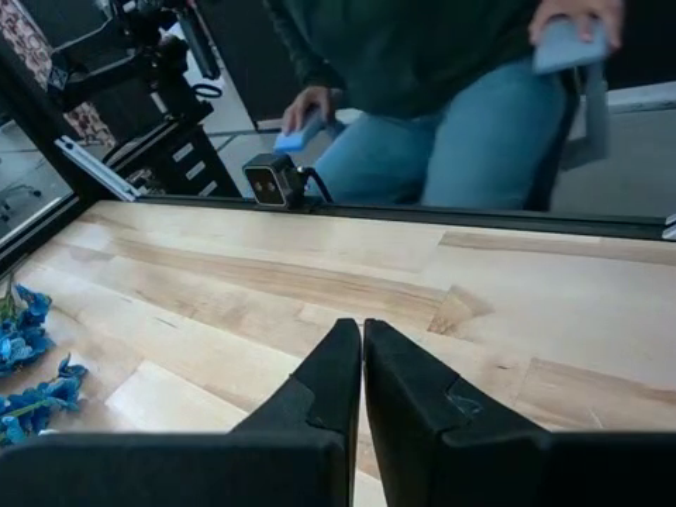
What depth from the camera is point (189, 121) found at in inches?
32.82

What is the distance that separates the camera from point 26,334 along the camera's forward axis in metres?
0.419

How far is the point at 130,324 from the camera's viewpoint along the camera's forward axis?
39.4cm

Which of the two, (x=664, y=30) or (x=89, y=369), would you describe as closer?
(x=89, y=369)

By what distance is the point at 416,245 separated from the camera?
33.7cm

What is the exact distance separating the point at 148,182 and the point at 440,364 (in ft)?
2.616

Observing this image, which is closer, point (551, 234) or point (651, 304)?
point (651, 304)

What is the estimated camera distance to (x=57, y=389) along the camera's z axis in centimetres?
34.3

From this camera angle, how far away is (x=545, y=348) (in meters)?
0.238

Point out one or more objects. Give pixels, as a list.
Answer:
- person [457, 85]

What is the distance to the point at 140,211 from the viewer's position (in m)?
0.586

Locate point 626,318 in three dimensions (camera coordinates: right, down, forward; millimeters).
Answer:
(146, 33, 235)

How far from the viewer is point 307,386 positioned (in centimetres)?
7.1

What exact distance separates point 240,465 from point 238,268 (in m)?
0.375

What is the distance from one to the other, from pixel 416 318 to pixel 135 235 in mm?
390

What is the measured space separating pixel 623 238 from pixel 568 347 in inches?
3.37

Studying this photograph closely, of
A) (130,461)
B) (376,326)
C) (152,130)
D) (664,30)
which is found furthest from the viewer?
(664,30)

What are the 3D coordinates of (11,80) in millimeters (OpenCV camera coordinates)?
(-457, -242, 617)
